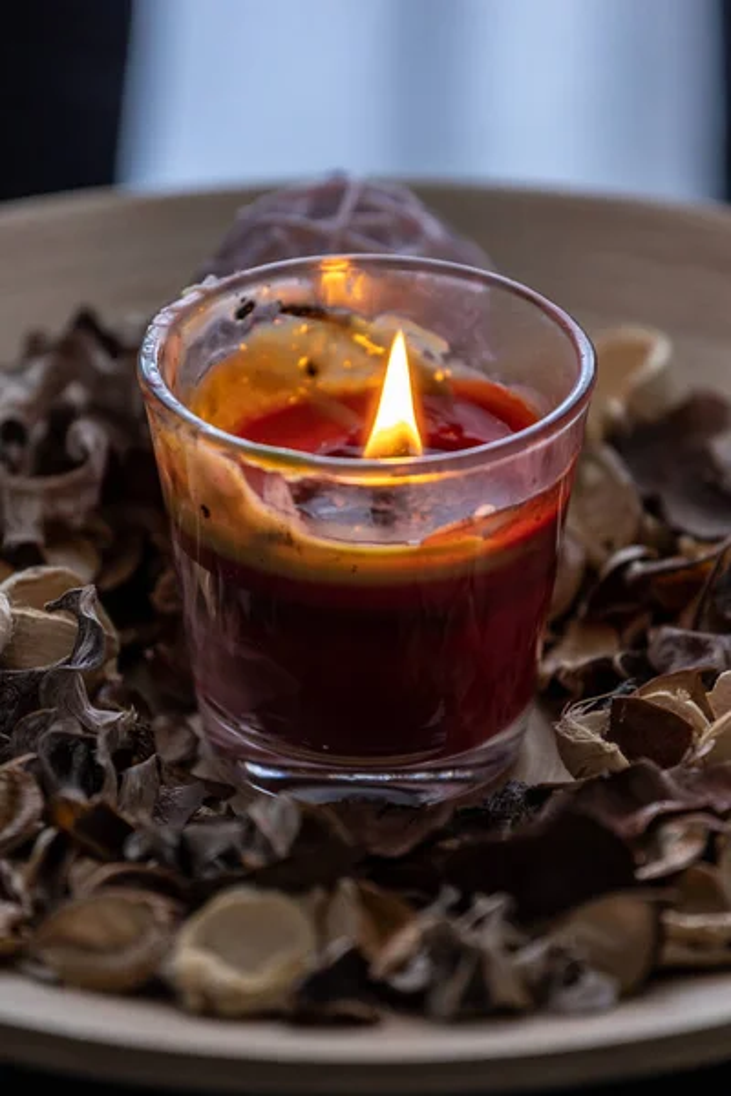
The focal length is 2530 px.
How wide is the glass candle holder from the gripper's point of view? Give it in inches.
~2.2 inches.
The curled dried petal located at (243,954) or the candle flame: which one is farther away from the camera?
The candle flame.
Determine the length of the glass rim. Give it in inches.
~2.5 inches.
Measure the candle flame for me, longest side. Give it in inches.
~0.7 inches.
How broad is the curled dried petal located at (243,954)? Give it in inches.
~0.7 inches.
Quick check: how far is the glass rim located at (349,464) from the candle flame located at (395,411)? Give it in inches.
~1.5 inches.
